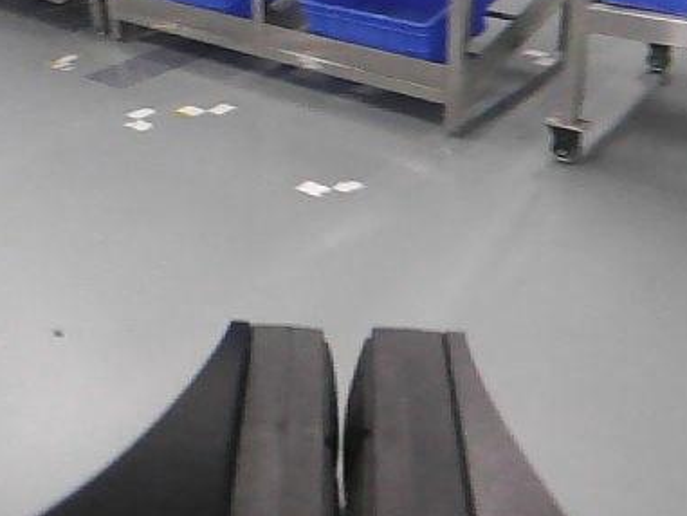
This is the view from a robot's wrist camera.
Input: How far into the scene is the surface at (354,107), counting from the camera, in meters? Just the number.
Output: 2.347
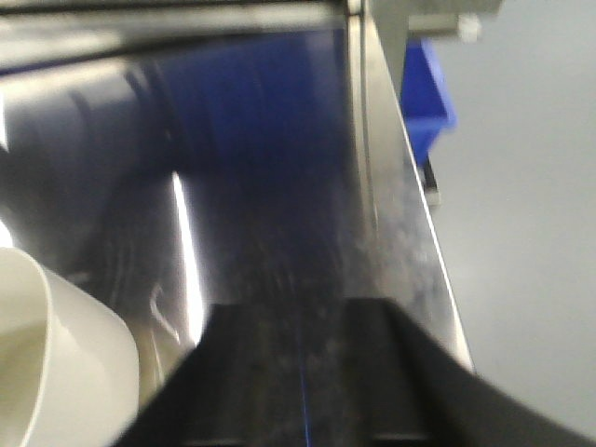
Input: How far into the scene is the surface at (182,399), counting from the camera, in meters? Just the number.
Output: 0.076
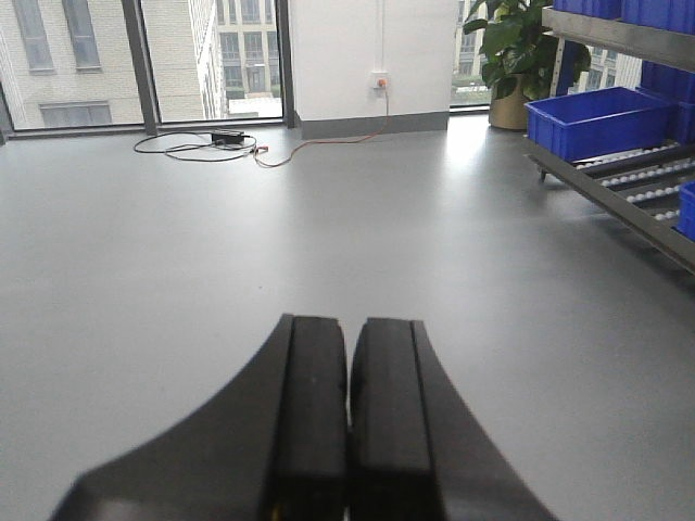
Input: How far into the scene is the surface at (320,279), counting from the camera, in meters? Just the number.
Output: 1.741
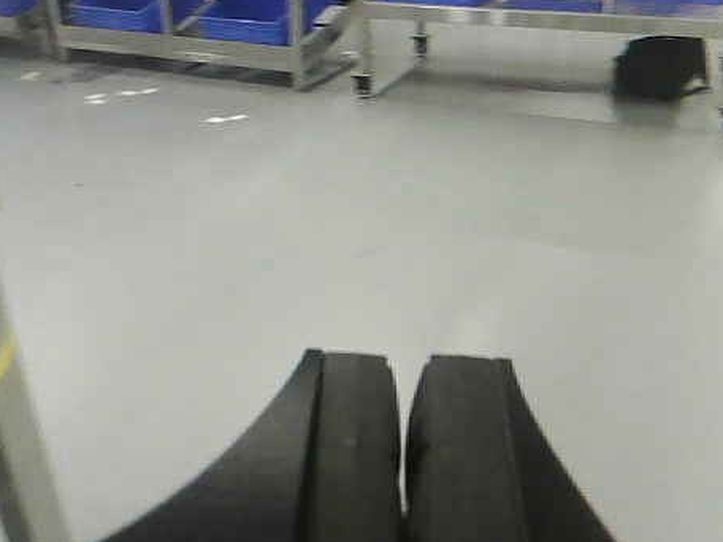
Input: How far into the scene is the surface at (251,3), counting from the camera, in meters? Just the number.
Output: 3.567
